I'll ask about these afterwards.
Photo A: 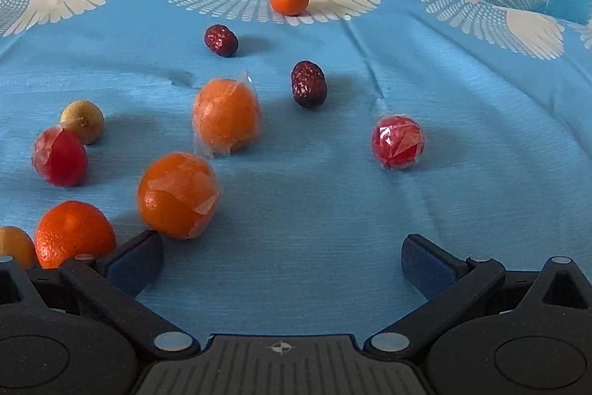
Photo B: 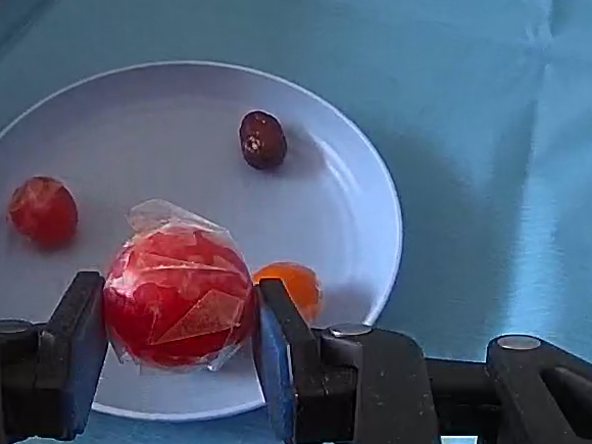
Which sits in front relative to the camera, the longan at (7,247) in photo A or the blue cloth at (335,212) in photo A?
The longan.

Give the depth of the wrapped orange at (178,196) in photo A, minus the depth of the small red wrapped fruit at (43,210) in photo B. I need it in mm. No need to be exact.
-196 millimetres.

